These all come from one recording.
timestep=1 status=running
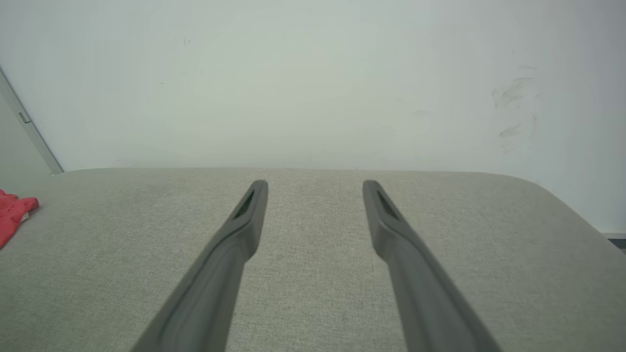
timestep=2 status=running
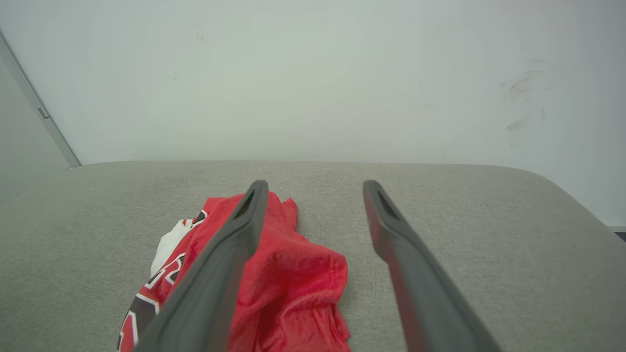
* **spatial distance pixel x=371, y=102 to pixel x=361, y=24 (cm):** 17
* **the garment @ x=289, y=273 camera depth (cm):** 21
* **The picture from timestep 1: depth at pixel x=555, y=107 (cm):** 51
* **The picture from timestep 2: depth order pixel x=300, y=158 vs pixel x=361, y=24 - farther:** pixel x=300, y=158
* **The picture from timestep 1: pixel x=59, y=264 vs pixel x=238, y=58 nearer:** pixel x=59, y=264
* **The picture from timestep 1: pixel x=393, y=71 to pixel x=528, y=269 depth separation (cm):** 28
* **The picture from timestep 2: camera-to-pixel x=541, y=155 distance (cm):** 57
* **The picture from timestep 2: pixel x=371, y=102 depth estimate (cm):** 58
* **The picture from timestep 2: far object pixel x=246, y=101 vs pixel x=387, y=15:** pixel x=246, y=101
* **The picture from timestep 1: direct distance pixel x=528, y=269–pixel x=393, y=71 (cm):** 44
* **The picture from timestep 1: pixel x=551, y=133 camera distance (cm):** 53
